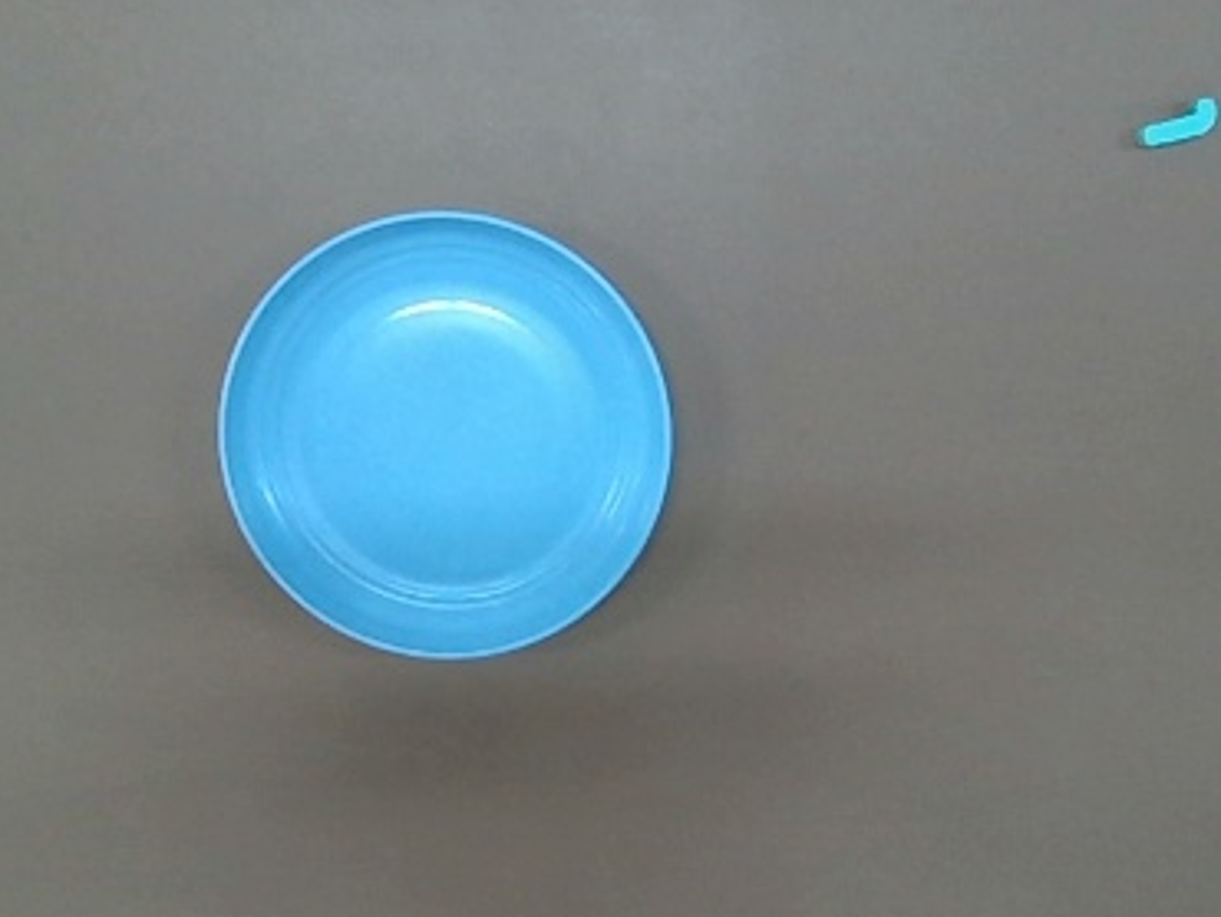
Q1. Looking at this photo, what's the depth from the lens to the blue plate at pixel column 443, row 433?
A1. 57.5 cm.

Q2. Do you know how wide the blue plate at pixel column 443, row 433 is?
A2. 19.7 cm.

